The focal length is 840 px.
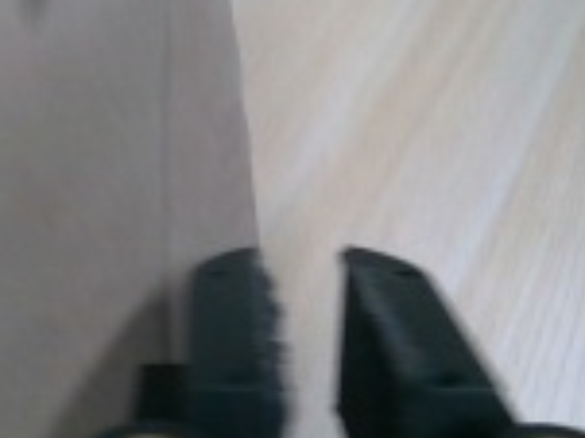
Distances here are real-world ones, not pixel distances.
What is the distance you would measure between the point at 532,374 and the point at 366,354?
6.6 centimetres

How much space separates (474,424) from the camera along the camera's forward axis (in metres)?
0.075

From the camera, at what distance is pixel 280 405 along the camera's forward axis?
0.082 meters

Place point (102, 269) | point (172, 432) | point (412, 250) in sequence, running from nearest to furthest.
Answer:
point (172, 432) → point (102, 269) → point (412, 250)

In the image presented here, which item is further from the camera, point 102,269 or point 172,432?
point 102,269

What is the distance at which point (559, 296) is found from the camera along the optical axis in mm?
153

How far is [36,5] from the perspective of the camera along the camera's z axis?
0.144 m

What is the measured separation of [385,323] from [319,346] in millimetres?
48

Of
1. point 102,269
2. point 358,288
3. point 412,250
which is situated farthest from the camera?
point 412,250

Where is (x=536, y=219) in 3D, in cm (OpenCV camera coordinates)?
(4.4, 0.0, 15.8)

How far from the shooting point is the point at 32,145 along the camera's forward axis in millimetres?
128

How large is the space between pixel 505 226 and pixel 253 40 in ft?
0.190

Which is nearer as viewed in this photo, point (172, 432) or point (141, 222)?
point (172, 432)

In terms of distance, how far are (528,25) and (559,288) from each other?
0.191ft

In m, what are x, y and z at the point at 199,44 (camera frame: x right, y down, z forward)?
(-0.017, -0.031, 0.154)

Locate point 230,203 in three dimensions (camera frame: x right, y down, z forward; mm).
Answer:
(-10, -2, 136)

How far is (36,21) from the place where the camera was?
5.60 inches

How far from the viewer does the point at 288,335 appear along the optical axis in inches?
5.16

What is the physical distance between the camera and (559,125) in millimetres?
170

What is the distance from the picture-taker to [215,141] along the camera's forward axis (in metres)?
0.141

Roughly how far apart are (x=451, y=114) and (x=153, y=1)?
6.0 centimetres

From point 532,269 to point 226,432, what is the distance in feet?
0.303

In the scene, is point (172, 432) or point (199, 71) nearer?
point (172, 432)
